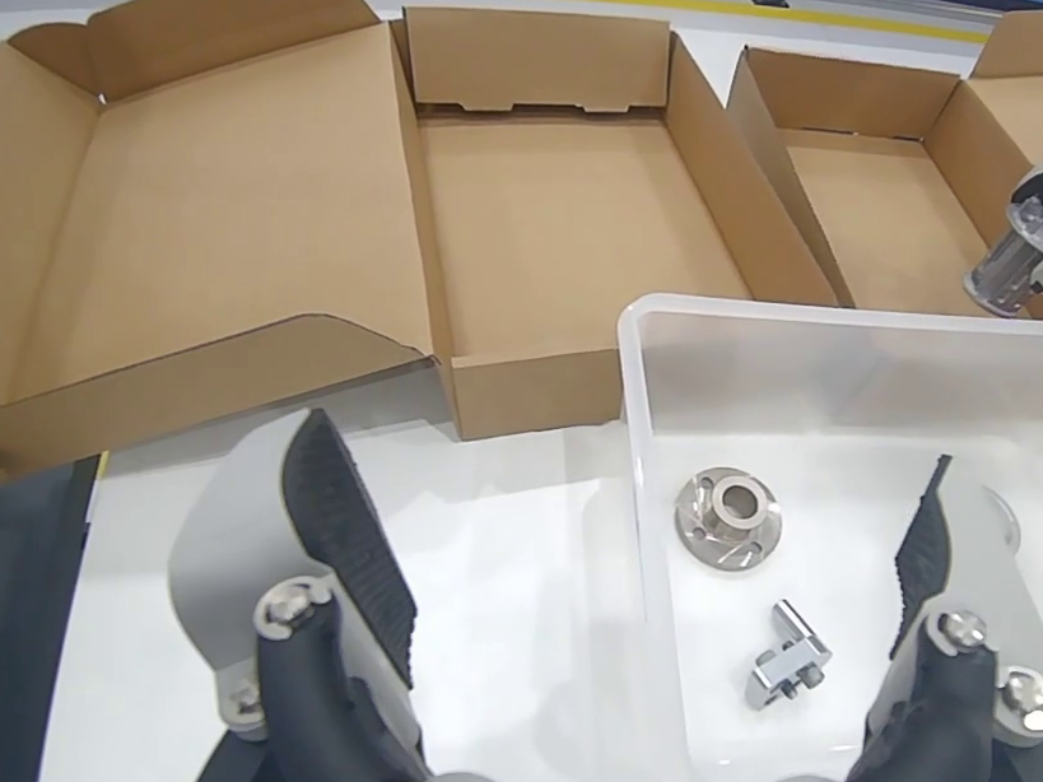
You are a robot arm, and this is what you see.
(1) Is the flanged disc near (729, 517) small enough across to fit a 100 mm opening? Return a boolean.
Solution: true
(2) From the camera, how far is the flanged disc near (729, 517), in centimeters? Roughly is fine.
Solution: 31 cm
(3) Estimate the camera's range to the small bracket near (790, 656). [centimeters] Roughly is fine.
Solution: 28 cm
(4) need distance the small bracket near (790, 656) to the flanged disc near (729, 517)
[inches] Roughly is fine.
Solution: 3 in
